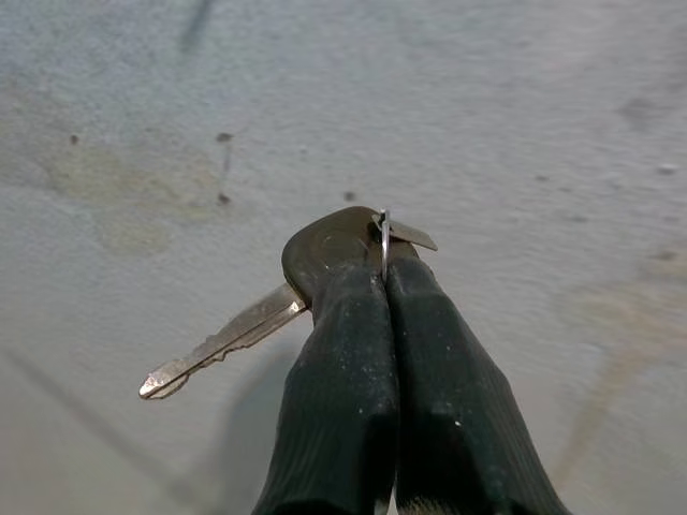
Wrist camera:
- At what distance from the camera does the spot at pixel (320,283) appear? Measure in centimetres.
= 10.2
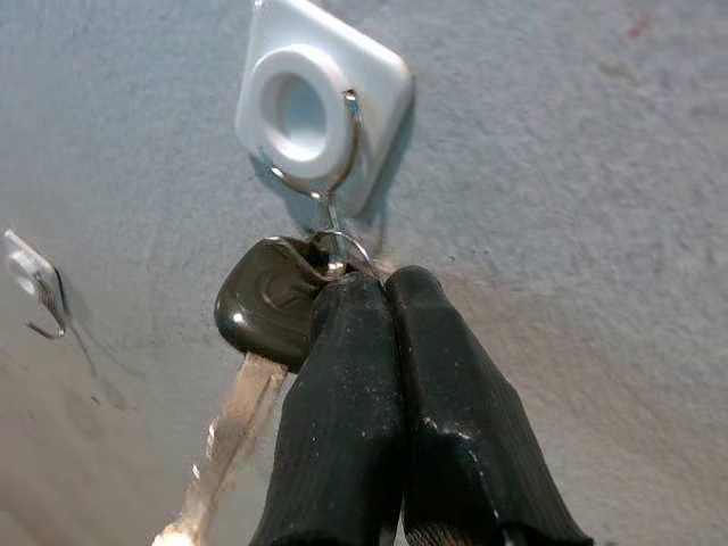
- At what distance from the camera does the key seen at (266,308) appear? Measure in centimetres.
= 11.0
